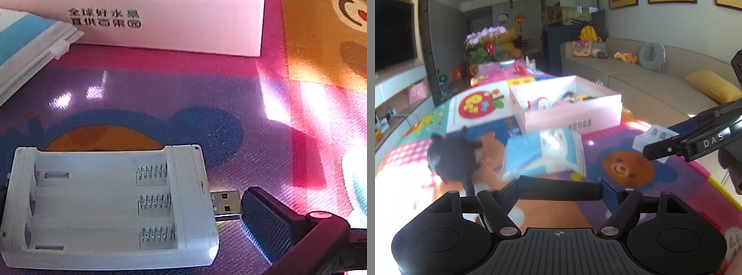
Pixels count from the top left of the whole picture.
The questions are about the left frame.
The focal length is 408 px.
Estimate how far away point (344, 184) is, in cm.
17.6
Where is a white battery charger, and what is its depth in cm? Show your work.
Position in the image: (108, 207)
Edges: (4, 210), (212, 207)
Size in the image = √((212 - 4)² + (210 - 207)²) = 208 px
Actual size ≈ 6.4 cm
Depth = focal length × actual size / size in the image = 408 × 6.4 / 208 = 12.6 cm
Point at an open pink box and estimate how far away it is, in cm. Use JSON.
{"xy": [120, 0], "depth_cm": 24.9}
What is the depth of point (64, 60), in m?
0.27
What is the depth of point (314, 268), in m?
0.07
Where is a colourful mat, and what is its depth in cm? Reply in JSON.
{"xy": [310, 66], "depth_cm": 23.8}
